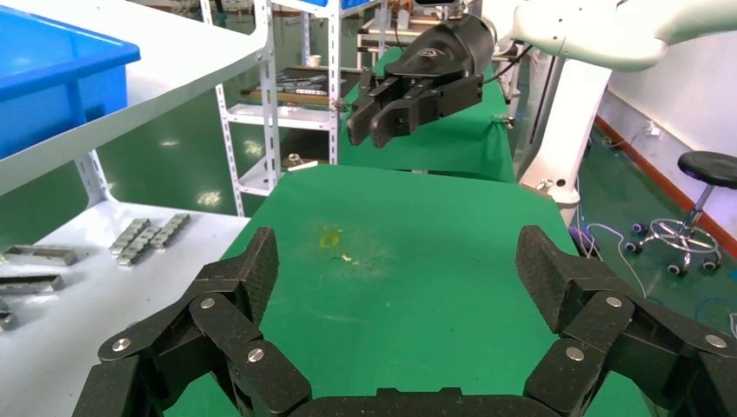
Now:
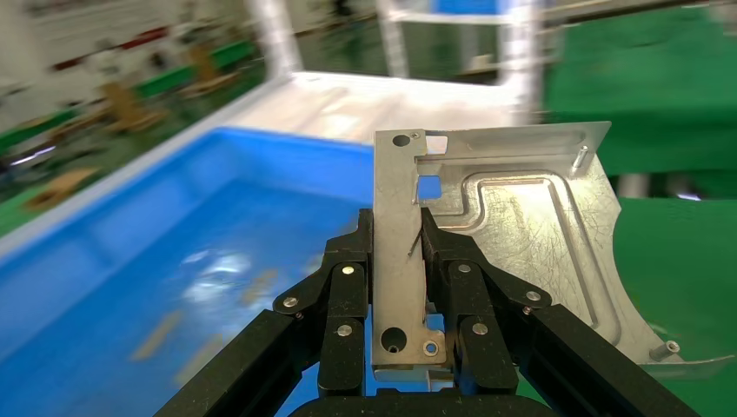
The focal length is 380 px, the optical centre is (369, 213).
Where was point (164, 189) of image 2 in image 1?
out of view
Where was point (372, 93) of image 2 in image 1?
[124, 17]
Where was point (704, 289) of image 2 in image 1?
[400, 233]
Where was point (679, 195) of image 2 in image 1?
hidden
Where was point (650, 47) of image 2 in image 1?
hidden
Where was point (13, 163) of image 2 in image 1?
out of view
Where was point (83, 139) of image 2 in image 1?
out of view
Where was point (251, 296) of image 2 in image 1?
out of view
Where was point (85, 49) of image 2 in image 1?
out of view
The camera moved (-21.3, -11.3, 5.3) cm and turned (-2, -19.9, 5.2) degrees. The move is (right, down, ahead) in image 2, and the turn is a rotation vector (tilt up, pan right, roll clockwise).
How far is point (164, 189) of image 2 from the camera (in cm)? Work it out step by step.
Match in image 1: out of view, so can't triangulate
Estimated depth ≈ 43.5 cm
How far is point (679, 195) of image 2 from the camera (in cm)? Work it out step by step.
Match in image 1: hidden, so can't triangulate
Estimated depth ≈ 114.0 cm
